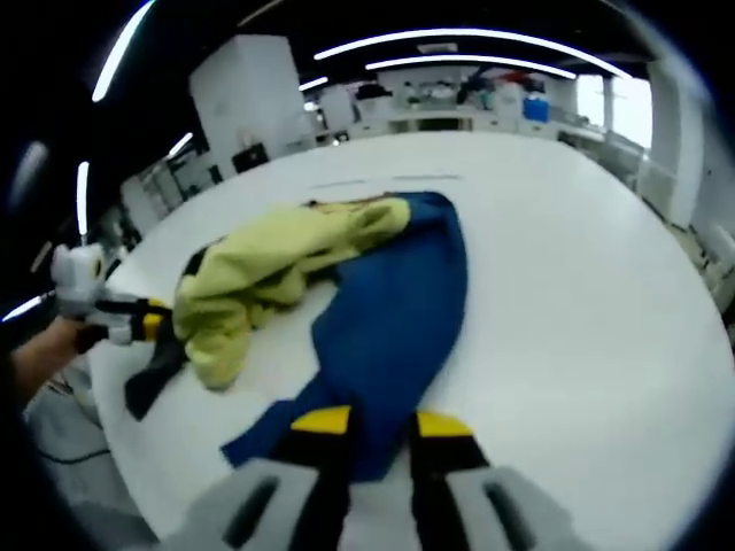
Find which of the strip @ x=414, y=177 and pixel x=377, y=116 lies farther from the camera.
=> pixel x=377, y=116
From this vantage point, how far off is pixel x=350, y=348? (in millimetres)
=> about 144 mm
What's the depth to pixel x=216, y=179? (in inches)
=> about 98.6 in
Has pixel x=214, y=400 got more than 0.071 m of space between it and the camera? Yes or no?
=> yes
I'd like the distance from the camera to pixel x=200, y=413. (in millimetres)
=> about 137 mm
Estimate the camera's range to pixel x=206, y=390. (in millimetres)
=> about 153 mm
